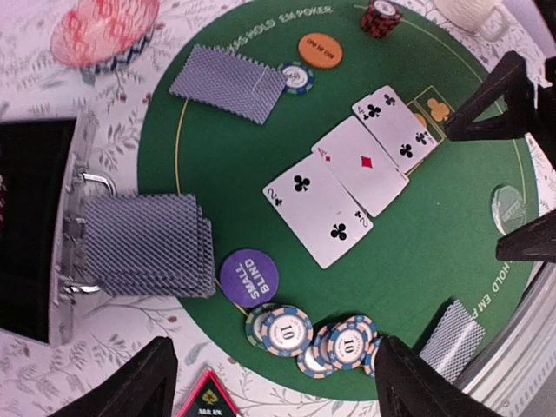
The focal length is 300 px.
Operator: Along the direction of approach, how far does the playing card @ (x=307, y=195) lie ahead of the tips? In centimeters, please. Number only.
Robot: 16.6
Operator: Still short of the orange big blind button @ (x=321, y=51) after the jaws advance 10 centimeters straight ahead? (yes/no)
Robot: Yes
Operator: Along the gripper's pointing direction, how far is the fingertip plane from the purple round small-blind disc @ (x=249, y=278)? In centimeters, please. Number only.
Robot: 11.9
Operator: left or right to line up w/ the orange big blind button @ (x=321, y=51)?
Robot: right
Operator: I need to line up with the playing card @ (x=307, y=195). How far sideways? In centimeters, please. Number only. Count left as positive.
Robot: -2.6
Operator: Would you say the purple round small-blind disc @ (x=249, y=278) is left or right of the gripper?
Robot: left
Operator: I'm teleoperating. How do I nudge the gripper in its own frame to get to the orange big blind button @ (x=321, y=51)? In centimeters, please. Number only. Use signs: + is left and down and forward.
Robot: (-4.8, -11.1, 26.7)
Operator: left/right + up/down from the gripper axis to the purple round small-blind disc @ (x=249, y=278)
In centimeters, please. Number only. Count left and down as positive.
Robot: (2.1, 6.4)
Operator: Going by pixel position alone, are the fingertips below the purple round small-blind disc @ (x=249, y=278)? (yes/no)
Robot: Yes
